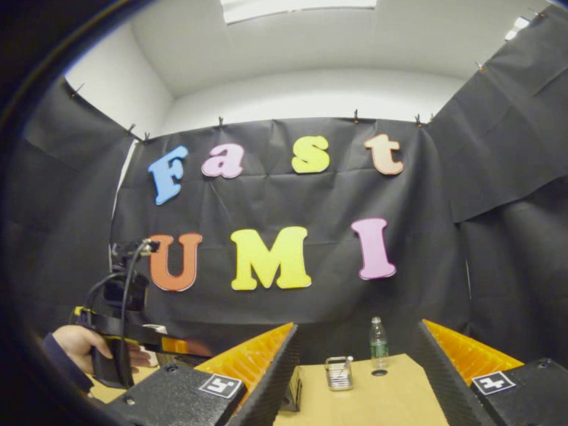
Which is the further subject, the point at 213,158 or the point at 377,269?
the point at 213,158

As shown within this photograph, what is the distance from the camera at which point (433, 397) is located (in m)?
0.322

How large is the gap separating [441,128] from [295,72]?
1.570 meters

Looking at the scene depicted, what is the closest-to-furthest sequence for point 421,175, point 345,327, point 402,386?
point 402,386 < point 345,327 < point 421,175

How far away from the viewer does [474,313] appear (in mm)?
679

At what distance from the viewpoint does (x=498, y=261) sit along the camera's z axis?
0.597 metres

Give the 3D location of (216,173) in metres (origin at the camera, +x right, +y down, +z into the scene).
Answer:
(-0.374, -0.242, 1.221)

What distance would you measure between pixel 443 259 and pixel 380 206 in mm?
414

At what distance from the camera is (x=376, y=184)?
3.619 ft

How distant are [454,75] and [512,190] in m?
2.262

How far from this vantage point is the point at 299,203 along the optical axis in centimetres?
112.9

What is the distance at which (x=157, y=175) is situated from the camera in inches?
46.83

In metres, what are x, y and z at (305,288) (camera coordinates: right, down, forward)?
(0.081, 0.364, 0.958)

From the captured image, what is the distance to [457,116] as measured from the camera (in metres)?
0.883

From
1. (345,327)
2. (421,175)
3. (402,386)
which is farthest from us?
(421,175)

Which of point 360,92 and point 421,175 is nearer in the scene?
point 421,175

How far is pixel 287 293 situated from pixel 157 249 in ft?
2.224

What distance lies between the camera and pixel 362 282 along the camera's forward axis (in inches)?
36.34

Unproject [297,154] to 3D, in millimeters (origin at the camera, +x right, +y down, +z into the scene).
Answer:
(60, -361, 1248)

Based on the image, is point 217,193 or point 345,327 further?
point 217,193

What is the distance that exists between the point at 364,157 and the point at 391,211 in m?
0.378

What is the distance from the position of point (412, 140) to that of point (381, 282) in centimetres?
94.4

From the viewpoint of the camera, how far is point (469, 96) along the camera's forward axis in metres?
0.754
